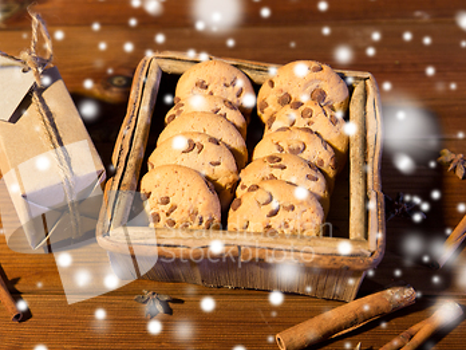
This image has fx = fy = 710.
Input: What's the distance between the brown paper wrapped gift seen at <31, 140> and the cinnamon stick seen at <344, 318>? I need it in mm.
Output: Roughly 249mm
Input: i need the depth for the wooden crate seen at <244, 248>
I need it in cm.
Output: Roughly 43.4cm
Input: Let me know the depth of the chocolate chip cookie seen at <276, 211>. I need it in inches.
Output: Roughly 17.9in
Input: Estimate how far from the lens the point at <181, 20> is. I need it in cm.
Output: Roughly 69.6cm
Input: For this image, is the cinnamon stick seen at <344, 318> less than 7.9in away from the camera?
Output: No
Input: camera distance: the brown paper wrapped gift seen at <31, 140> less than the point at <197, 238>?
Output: No
